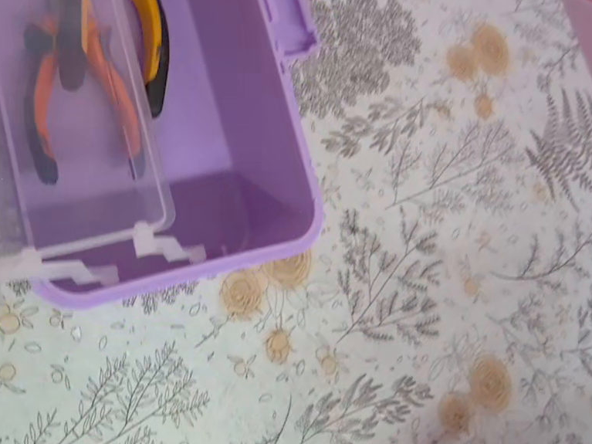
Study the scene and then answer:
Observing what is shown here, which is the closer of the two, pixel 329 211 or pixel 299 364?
pixel 299 364

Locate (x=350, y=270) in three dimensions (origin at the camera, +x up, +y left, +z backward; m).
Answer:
(-0.032, -0.033, -0.378)

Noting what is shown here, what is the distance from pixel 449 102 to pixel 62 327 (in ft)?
1.151

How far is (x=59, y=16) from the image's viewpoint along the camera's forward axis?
0.975 ft

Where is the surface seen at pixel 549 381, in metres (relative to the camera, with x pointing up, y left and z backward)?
(-0.115, -0.185, -0.455)

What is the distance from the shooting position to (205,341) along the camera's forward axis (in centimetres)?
30.9

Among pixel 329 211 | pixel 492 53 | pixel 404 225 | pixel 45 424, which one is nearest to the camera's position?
pixel 45 424

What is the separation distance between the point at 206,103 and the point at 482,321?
257 mm

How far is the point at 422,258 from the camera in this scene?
416 millimetres

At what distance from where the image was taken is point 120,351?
0.280 meters

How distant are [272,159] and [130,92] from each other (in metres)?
0.091

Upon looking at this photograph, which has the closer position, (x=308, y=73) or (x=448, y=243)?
(x=308, y=73)

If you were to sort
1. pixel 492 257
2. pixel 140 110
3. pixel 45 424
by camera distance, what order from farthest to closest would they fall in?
pixel 492 257 > pixel 140 110 > pixel 45 424

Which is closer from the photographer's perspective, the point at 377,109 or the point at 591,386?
the point at 377,109

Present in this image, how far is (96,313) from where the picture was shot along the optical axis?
277 mm

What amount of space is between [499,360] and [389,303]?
0.103 m

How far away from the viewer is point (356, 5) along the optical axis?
44.0cm

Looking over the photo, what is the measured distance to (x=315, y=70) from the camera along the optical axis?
0.402 m

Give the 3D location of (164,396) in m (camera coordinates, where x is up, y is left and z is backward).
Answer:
(-0.095, 0.077, -0.289)

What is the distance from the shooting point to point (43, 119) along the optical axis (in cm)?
26.3

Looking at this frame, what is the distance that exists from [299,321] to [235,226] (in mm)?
72

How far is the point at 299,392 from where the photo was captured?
33.7cm

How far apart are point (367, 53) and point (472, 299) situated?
0.192 meters
